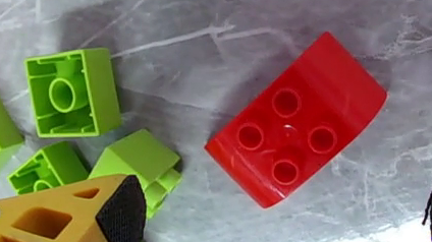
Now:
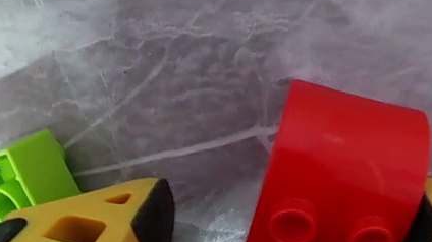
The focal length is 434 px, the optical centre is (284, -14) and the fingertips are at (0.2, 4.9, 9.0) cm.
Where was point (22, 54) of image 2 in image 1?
out of view
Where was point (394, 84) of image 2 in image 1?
[297, 5]
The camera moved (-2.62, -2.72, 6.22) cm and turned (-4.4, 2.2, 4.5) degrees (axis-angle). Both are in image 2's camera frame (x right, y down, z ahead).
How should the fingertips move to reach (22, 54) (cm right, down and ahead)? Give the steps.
Match in image 1: out of view, so can't triangulate
Depth by eye ≈ 10.2 cm
Right of the camera ≈ -7.3 cm
Down from the camera ≈ 1.9 cm
From the fingertips = (right, down, depth) − fingertips = (-7.3, 1.9, 10.2) − (0.2, 4.9, 9.0) = (-7.5, -3.0, 1.2) cm
Between the fingers? no
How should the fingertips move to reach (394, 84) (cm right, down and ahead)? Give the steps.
Match in image 1: (297, 5)
Lens distortion: small
With the camera's turn undone = (297, 5) rotated by (4.4, -2.2, -4.5) degrees = (280, -29)
Disparity in x = 280 − 394 = -114 px
Pixels from centre = 280 − 284 = -4 px
Depth = (focal length × move right − pixels from centre × move ahead) / disparity = (434 × (-2.62) − (-4) × 6.22) / (-114) = (-1137.08 − (-24.88)) / (-114) = -1112.2 / (-114) = 9.8 cm
Right of the camera = (x − centre x) × depth / focal length = (394 − 284) × 9.8 / 434 = 2.5 cm
Down from the camera = (y − centre y) × depth / focal length = (84 − (-14)) × 9.8 / 434 = 2.2 cm
From the fingertips = (right, down, depth) − fingertips = (2.5, 2.2, 9.8) − (0.2, 4.9, 9.0) = (2.3, -2.7, 0.8) cm
Between the fingers? no
